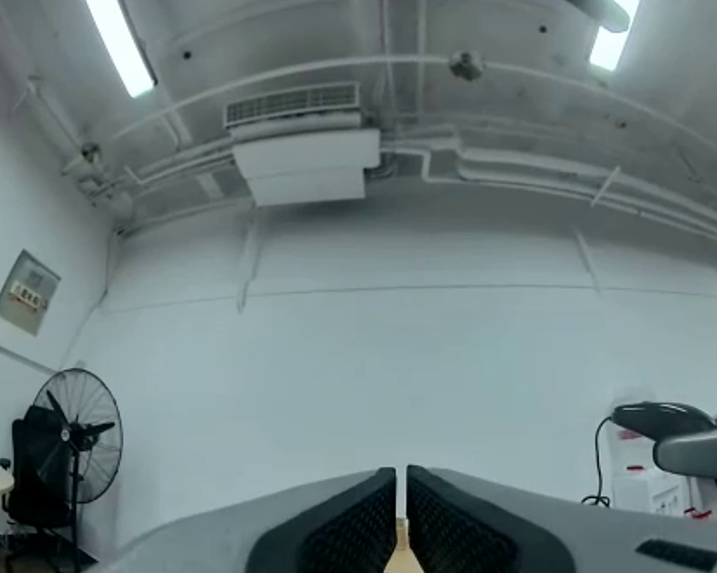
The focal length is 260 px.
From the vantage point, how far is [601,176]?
1.42 meters

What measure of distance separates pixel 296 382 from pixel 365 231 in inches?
47.06

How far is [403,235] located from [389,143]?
2.103 feet

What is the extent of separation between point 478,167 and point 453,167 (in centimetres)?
19.7

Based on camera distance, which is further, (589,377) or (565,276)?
(565,276)

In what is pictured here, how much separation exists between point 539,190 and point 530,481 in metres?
1.89

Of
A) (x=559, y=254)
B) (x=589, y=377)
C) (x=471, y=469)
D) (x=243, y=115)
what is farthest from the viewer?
(x=559, y=254)

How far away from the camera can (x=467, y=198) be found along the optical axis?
83.79 inches

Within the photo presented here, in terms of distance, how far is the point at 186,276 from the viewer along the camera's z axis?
77.65 inches

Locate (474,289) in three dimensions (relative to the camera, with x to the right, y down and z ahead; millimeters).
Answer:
(750, 0, 1610)

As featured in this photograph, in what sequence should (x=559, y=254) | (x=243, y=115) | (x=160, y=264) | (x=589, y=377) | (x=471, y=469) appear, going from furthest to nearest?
(x=160, y=264) > (x=559, y=254) > (x=243, y=115) > (x=589, y=377) > (x=471, y=469)

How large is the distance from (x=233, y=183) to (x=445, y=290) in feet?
6.70

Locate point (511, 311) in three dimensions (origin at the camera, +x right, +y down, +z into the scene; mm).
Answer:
(961, 133, 1491)

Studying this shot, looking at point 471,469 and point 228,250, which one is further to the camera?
point 228,250

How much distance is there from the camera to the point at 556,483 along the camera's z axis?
0.89 meters

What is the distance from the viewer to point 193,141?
1.88m

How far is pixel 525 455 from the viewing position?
1008 millimetres

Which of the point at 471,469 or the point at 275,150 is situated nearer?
the point at 471,469

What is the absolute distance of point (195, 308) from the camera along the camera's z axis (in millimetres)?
1787

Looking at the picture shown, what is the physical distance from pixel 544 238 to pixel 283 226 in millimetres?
2088

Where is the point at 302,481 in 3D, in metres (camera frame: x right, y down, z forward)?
(-0.308, 0.964, 1.089)

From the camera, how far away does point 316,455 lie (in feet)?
3.80

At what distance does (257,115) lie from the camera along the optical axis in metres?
1.50
